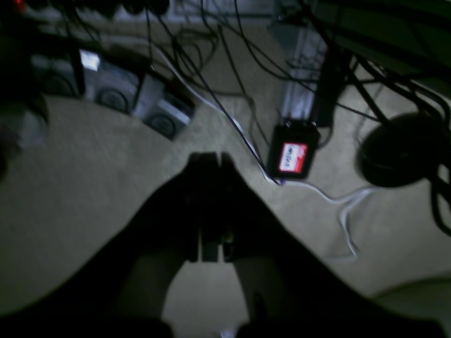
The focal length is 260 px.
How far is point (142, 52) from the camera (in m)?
0.54
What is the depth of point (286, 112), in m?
0.52
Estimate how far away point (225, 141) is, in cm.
64.4
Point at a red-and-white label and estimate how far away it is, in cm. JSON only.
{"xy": [292, 157], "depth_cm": 54.5}
